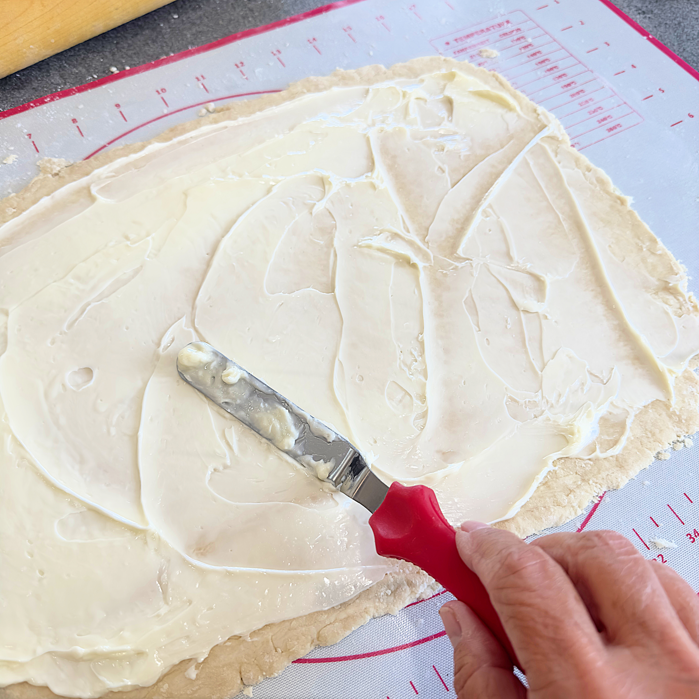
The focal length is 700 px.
**Now find how far the red silicone spatula handle near (432, 549) is from the offset spatula near (347, 473). (Unit: millimeters) Roughly is fine.**
53 millimeters

**The red silicone spatula handle nearer to the lens than the surface at (565, 288)? Reply YES or NO.**
YES

**what is distance of the offset spatula to the camera
(Unit: millimeters) Roughly is fine.**
298 millimeters

**Report the depth value at the surface at (368, 379). (Unit: millimeters) Roughly is fine.**
332 millimeters

**What depth does the camera see the surface at (361, 221) at? (Unit: millimeters) Roughly is fine.**
375 millimeters

**How far back from the lens is the surface at (387, 413)? (Unit: millimeters) Roughly is fine.**
327 millimeters

